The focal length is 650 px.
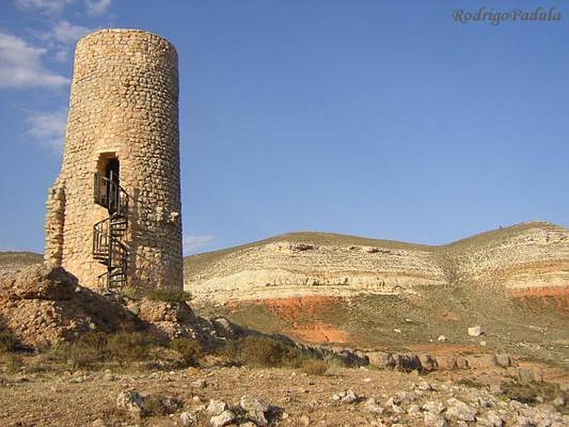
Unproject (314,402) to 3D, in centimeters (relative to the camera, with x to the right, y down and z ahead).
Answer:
(37, 239, 817)

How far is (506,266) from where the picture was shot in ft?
177

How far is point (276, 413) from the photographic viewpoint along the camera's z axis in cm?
755

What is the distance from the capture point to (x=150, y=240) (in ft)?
49.5

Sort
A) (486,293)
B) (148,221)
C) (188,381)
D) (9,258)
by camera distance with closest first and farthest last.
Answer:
(188,381)
(148,221)
(9,258)
(486,293)

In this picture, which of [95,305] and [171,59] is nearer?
[95,305]

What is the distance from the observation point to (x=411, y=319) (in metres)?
43.8

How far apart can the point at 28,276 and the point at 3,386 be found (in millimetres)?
3639

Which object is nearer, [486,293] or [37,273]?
[37,273]

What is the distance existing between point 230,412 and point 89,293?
5.93 meters

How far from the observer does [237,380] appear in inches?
357

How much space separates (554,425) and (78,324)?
781cm

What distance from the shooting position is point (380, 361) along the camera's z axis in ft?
74.2

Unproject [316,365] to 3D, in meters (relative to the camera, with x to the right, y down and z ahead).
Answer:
(0.52, 2.52, 10.72)

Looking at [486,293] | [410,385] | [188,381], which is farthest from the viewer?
[486,293]

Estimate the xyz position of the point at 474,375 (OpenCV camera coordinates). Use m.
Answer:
(7.19, 6.12, 24.45)

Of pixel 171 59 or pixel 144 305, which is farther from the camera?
pixel 171 59

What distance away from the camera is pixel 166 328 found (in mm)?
12484

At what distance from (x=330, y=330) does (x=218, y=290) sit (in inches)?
473

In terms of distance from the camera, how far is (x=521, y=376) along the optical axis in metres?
24.0

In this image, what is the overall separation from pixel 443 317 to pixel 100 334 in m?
36.9

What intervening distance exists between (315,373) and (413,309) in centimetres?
3703

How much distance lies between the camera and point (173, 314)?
12852 millimetres
